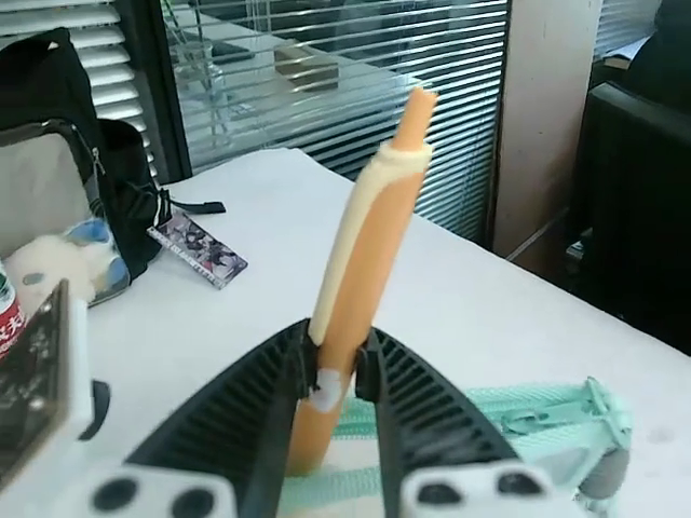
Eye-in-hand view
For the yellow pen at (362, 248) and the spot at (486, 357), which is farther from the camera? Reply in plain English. The spot at (486, 357) is deeper.
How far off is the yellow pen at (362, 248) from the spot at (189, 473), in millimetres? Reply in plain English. Looks like 62 mm.
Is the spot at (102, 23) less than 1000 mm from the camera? Yes.
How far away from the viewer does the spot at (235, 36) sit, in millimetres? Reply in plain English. Depth: 708 mm.
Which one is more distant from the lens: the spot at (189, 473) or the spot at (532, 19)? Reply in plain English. The spot at (532, 19) is farther.
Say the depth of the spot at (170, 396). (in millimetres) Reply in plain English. The camera is 388 mm from the spot at (170, 396).
